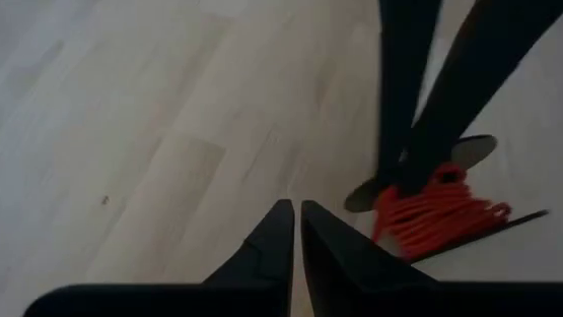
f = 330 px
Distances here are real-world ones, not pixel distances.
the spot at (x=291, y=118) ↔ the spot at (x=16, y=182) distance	7.5 inches
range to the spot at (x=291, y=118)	8.2 inches
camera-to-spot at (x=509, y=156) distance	7.2 inches
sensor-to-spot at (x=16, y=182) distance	8.3 inches
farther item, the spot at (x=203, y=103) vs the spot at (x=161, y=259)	the spot at (x=203, y=103)
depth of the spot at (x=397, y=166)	3.3 inches
